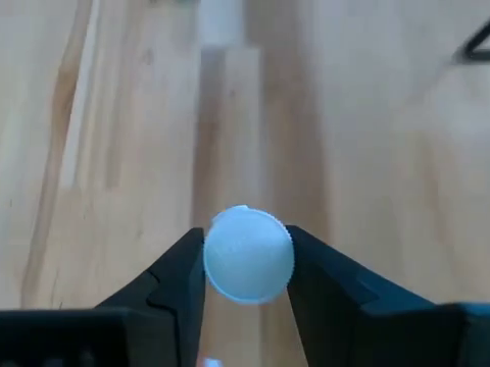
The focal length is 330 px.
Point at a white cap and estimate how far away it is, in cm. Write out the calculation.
Position in the image: (248, 243)
Edges: (233, 301), (263, 212)
Span in pixels = sqrt((263 - 233)^2 + (301 - 212)^2) = 94 px
Physical span ≈ 2.6 cm
Depth = focal length * physical span / span in pixels = 330 * 2.6 / 94 = 9.1 cm
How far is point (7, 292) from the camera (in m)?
0.196
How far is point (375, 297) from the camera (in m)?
0.062
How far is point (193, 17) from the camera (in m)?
0.254
